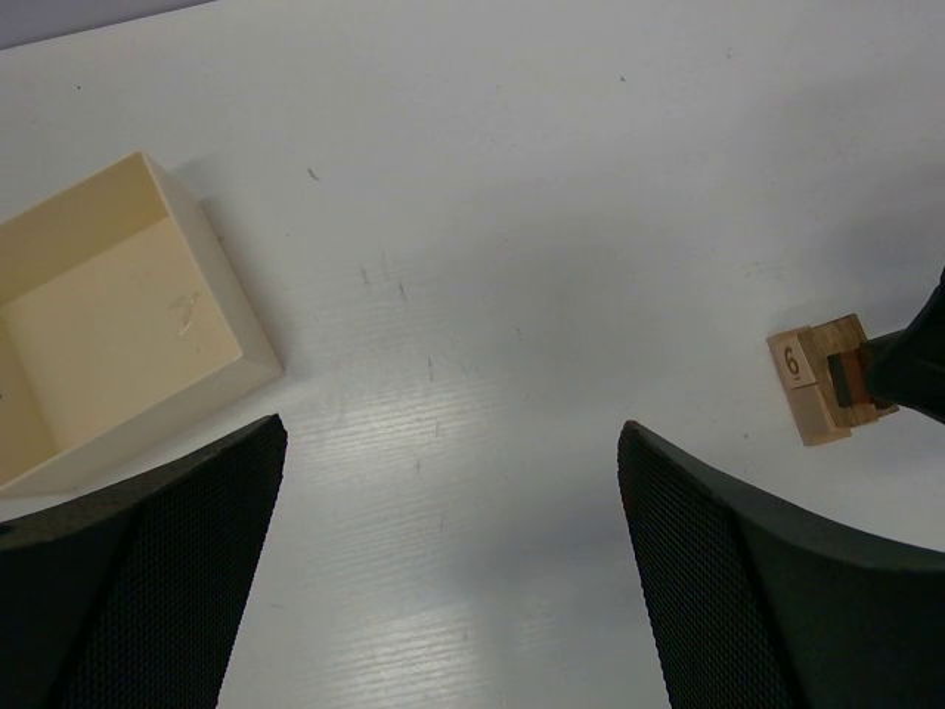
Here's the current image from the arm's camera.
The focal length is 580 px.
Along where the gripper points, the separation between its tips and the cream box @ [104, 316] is 19.4 centimeters.
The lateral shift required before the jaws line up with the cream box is 25.5 centimeters left.
